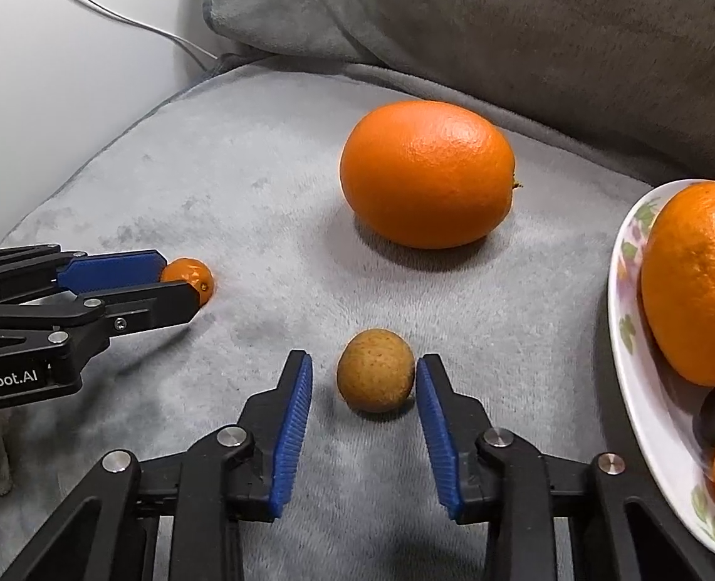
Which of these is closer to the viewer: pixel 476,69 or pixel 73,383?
Pixel 73,383
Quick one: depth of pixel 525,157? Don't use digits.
Twenty centimetres
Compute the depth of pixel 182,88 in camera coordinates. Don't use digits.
Thirty-five centimetres
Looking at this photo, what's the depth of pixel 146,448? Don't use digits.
Thirteen centimetres
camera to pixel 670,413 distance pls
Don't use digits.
Ten centimetres
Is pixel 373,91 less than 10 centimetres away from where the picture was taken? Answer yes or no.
No
